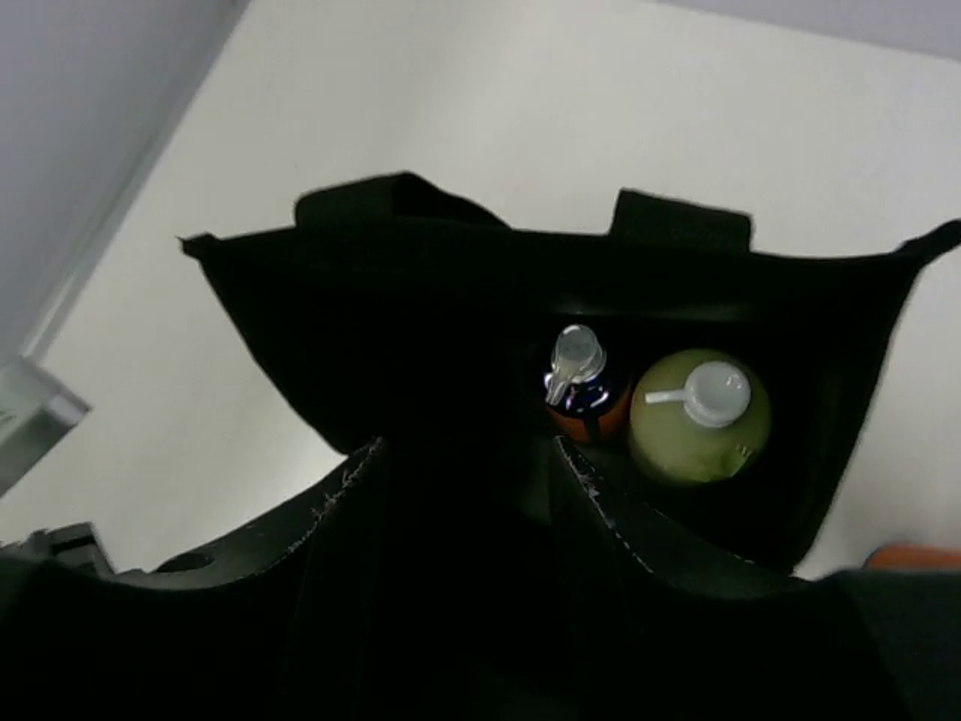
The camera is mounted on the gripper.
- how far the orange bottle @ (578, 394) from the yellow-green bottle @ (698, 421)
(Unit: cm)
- about 6.1 cm
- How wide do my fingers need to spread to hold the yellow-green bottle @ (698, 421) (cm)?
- about 7.2 cm
